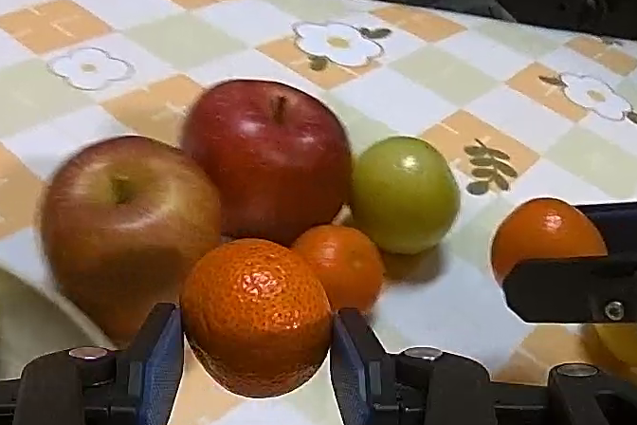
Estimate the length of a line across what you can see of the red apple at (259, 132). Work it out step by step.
True span ≈ 6.3 cm
Edge pixels: (234, 79), (308, 231)
Span in pixels = √((308 - 234)² + (231 - 79)²) = 169 px
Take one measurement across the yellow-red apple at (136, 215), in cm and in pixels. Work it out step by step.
True span ≈ 6.0 cm
Edge pixels: (60, 292), (192, 159)
Span in pixels = √((192 - 60)² + (292 - 159)²) = 187 px
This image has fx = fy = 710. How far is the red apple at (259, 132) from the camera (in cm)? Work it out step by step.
Distance from the camera = focal length × true span / span in pixels = 710 × 6.3 / 169 = 26.5 cm
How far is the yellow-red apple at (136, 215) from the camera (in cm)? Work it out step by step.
Distance from the camera = focal length × true span / span in pixels = 710 × 6.0 / 187 = 22.8 cm
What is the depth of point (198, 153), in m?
0.258
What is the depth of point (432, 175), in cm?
27.3
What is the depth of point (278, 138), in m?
0.255
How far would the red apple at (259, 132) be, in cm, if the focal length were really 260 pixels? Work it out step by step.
Distance from the camera = focal length × true span / span in pixels = 260 × 6.3 / 169 = 9.7 cm
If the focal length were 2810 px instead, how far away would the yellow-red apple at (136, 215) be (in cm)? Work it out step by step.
Distance from the camera = focal length × true span / span in pixels = 2810 × 6.0 / 187 = 90.2 cm
